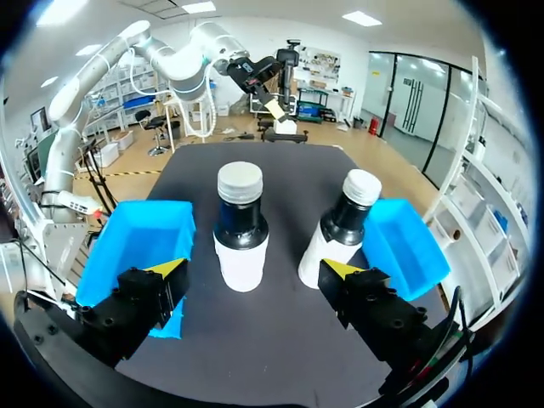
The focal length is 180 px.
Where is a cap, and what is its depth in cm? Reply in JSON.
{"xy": [239, 178], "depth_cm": 14.6}
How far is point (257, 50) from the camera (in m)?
3.038
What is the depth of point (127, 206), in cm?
28.5
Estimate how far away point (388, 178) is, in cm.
210.4
